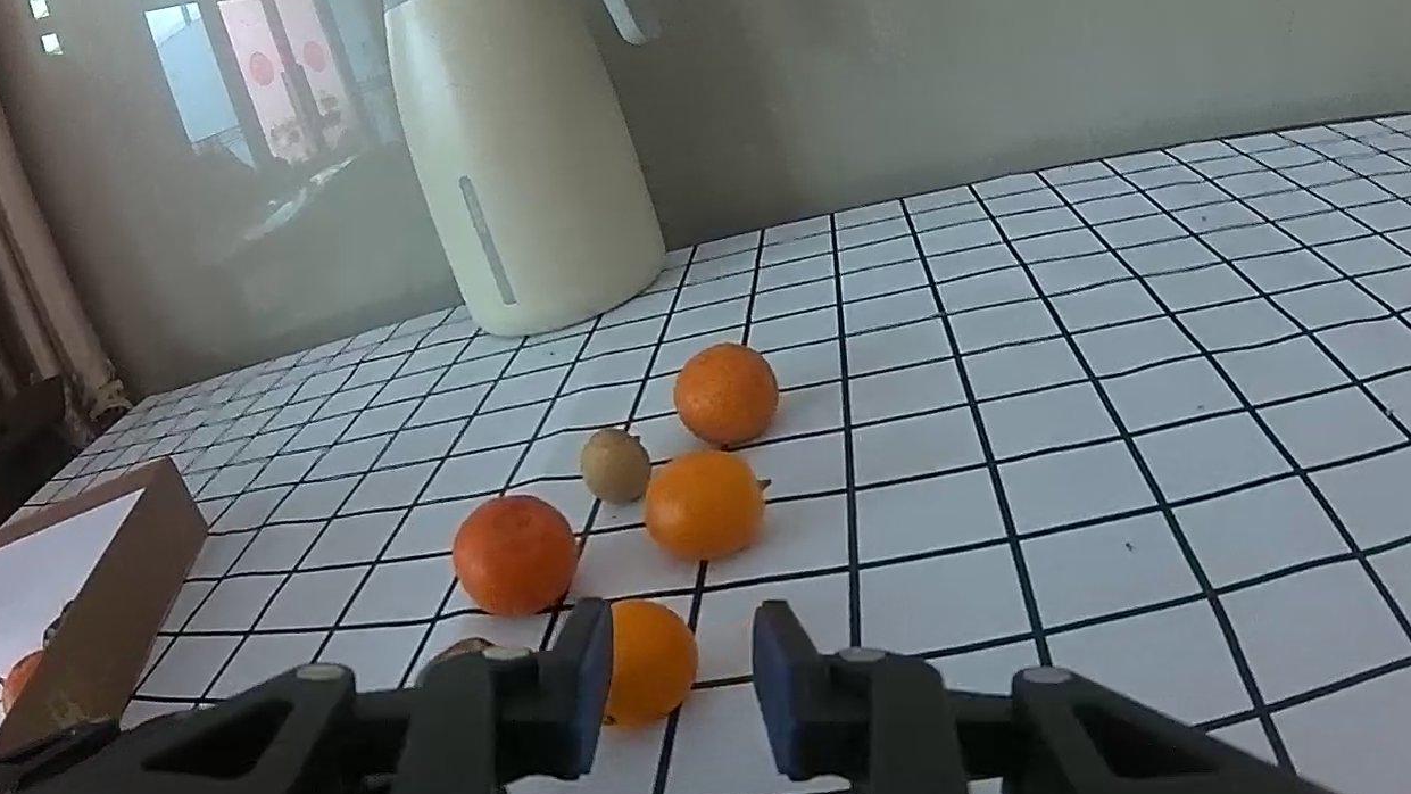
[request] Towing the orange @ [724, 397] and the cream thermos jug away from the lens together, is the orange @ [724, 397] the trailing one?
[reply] yes
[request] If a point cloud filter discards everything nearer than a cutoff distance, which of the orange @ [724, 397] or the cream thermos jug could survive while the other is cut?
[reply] the cream thermos jug
